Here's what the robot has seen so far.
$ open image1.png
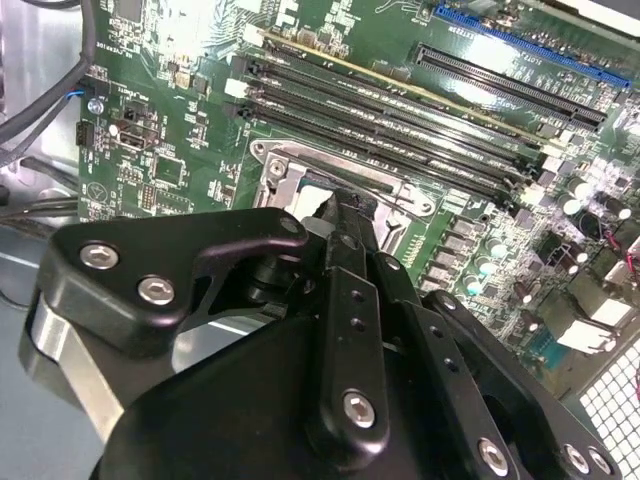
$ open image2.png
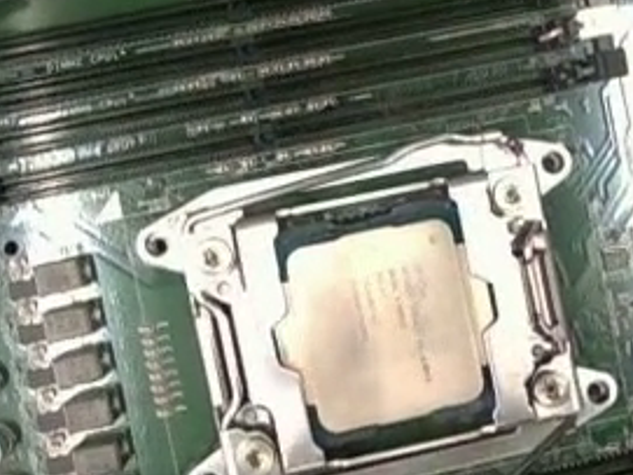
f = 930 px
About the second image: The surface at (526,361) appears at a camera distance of twenty-one centimetres.
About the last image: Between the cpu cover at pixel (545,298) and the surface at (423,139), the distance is five centimetres.
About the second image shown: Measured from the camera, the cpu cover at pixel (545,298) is twenty-one centimetres away.
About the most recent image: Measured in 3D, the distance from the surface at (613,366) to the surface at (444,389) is four centimetres.
